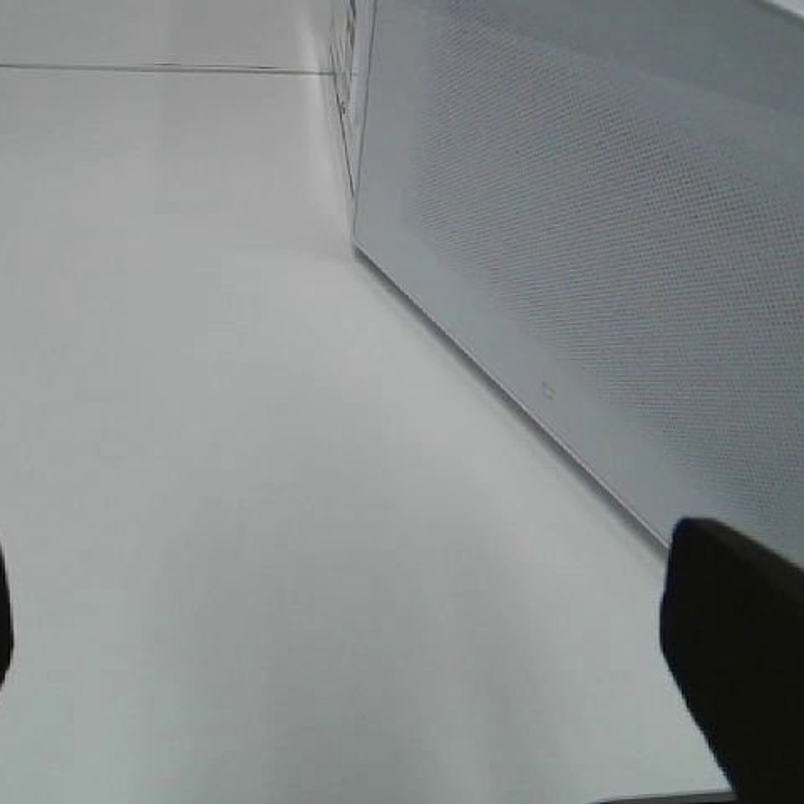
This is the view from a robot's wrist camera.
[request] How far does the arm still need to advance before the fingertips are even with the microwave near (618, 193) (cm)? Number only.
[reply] 24.0
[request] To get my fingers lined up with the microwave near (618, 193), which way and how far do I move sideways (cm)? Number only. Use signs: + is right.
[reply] 11.8
